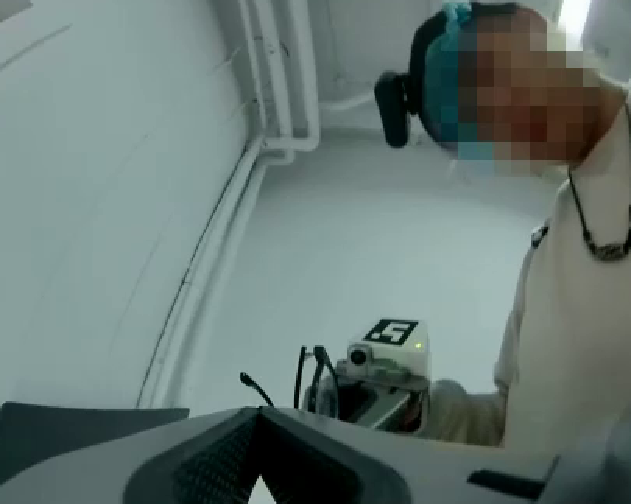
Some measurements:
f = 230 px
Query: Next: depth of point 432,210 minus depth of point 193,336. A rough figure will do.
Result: 0.7 m
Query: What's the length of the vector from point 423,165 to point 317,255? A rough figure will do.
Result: 1.3 m
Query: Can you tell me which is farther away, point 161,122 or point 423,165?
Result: point 423,165
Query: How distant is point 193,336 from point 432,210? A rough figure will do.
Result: 1.7 m
